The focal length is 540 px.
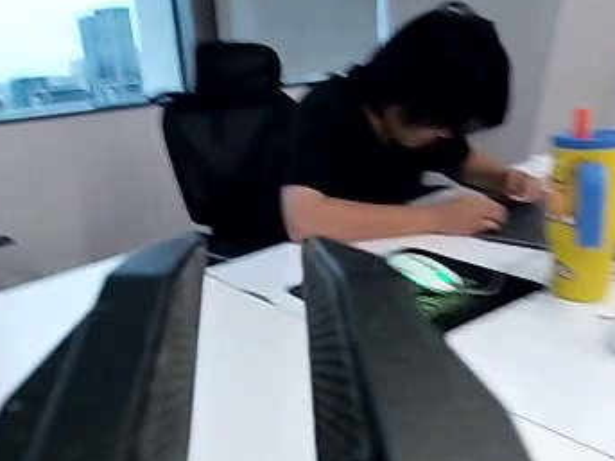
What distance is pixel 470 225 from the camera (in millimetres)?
989

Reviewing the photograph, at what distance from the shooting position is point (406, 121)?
109.2cm

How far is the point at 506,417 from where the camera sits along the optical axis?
6.8 centimetres

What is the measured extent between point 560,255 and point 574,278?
0.032m

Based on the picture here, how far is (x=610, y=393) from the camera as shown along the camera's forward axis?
1.767ft

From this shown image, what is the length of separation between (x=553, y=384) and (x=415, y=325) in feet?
1.774

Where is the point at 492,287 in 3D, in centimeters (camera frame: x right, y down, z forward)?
(24.7, 7.8, 77.8)

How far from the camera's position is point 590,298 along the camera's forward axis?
71.9cm

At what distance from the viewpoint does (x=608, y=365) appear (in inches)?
23.06

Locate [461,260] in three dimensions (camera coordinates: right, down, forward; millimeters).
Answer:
(236, 48, 886)

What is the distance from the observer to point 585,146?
66.2 centimetres

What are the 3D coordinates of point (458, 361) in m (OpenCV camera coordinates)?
(0.019, 0.017, 0.073)

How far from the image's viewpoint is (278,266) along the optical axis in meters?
0.904

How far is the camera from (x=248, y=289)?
810 mm
